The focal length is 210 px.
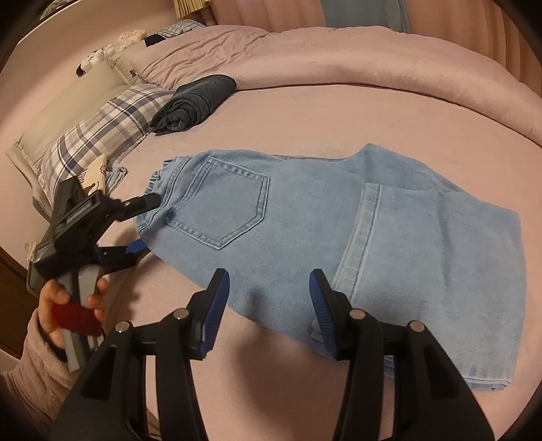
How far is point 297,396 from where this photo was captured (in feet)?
0.345

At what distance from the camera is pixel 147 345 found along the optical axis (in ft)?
0.201

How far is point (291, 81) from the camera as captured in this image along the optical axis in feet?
1.429

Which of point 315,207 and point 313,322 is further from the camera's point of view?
point 315,207

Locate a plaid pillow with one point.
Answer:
(102,132)

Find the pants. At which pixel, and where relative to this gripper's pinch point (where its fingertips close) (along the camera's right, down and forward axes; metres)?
[339, 237], offset (0.054, -0.023, 0.040)

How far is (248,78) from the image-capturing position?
1.562ft

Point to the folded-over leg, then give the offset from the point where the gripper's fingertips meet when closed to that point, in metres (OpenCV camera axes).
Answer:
(440, 258), offset (0.138, -0.006, 0.001)

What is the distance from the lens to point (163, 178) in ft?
0.706

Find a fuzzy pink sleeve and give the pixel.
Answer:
(37, 377)

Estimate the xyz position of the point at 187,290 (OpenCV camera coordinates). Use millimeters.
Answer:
(-81, 65, 179)

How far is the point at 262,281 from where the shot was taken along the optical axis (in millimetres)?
160

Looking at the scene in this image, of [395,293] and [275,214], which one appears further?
[275,214]

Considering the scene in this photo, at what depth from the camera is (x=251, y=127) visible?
35.0cm

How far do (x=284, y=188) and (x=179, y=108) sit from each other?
39.5 cm

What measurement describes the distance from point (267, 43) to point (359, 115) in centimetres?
81.2

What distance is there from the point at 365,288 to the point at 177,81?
86.2cm

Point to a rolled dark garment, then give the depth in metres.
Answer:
(193, 102), 0.402 metres

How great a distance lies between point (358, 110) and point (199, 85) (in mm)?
404

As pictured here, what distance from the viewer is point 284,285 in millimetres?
155

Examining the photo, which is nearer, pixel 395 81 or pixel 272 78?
pixel 395 81

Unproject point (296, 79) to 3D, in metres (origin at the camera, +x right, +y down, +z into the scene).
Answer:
(0.058, -0.348, 0.425)
